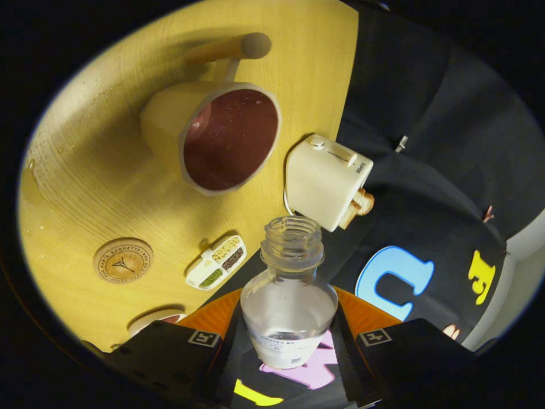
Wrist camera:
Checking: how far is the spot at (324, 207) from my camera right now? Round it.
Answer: 40 cm
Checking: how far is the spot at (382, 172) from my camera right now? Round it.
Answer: 81 cm
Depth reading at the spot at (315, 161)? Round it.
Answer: 35 cm
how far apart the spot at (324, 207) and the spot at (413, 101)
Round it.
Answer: 83 cm
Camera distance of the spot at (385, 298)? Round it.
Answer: 47 cm
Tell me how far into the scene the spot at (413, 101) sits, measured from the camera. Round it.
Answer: 57 cm
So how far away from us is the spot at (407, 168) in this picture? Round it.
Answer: 78 cm
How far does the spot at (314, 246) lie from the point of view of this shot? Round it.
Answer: 9 cm
